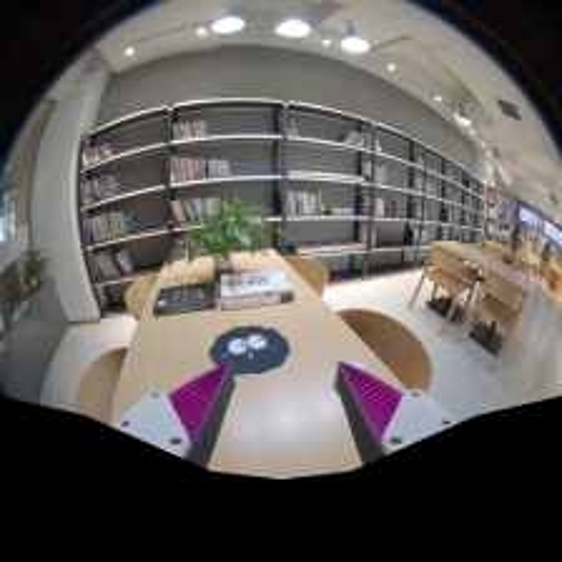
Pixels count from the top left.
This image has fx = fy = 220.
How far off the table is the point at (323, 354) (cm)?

It's 0.0 cm up.

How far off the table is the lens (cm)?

The camera is at 42.0 cm.

